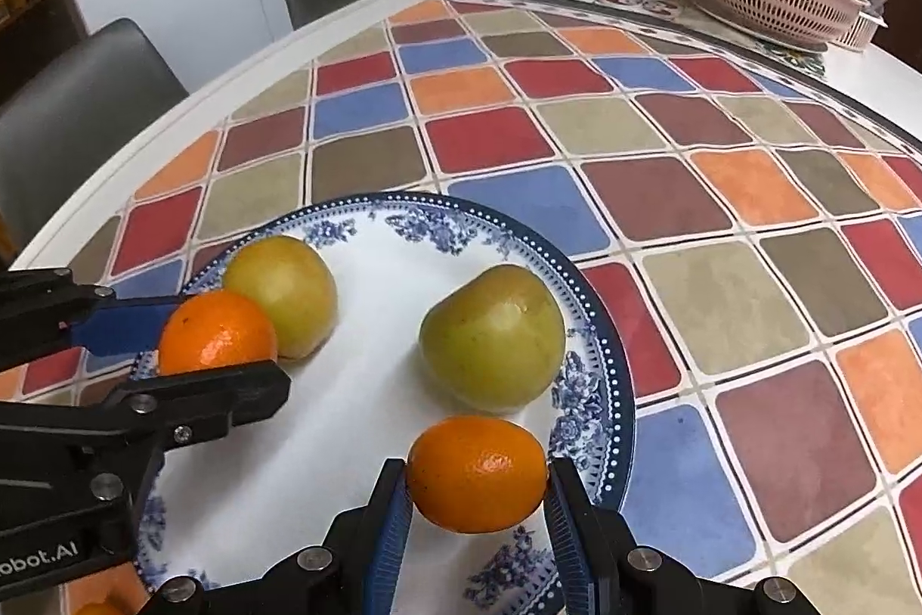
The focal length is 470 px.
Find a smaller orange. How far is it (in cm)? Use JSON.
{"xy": [477, 484], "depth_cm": 10.3}
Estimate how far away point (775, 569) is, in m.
0.131
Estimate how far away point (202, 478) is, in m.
0.159
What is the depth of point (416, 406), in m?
0.173
